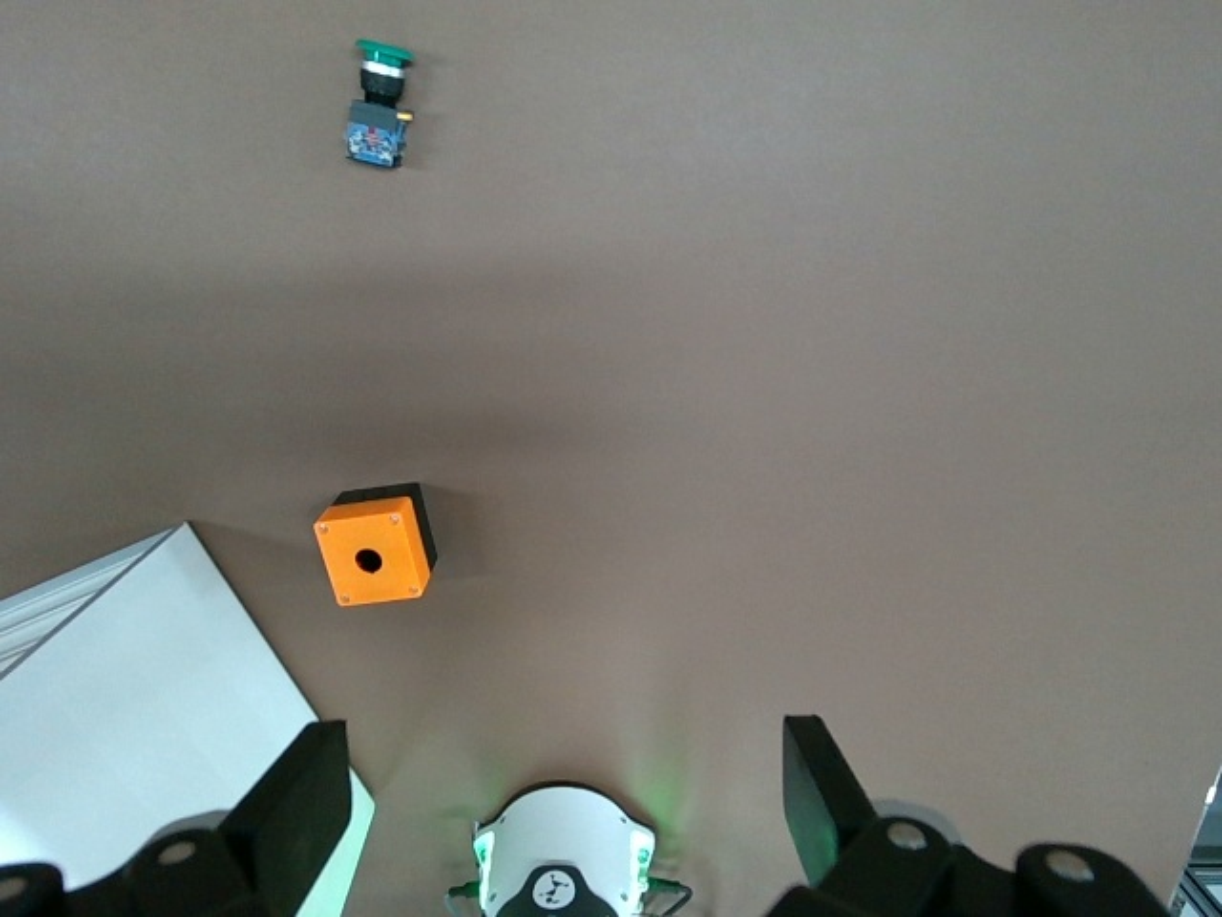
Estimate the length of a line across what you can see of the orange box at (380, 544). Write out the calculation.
Physical span: about 8.6 cm
Endpoints: (322, 553), (430, 538)
Span in pixels = sqrt((430 - 322)^2 + (553 - 538)^2) = 109 px
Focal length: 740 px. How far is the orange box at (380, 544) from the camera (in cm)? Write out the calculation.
Depth = focal length * physical span / span in pixels = 740 * 8.6 / 109 = 58.4 cm
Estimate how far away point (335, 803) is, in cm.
14.3
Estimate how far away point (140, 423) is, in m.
0.619
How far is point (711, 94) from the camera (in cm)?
53.4
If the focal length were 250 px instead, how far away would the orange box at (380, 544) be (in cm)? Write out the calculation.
Depth = focal length * physical span / span in pixels = 250 * 8.6 / 109 = 19.7 cm
